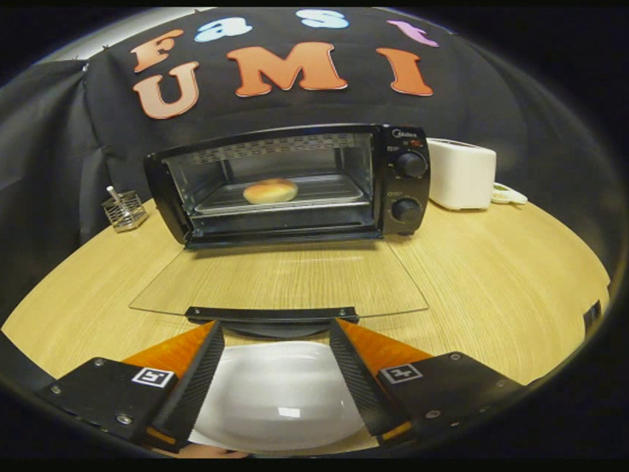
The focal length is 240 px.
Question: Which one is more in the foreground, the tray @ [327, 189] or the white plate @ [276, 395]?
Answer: The white plate

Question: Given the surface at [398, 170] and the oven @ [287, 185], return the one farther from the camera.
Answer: The oven @ [287, 185]

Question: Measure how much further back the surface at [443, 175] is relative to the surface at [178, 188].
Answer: ~75 mm

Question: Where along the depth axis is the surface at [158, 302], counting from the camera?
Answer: ~243 mm

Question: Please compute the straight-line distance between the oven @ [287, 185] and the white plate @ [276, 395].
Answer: ~288 mm

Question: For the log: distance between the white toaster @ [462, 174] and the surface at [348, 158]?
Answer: ~204 mm

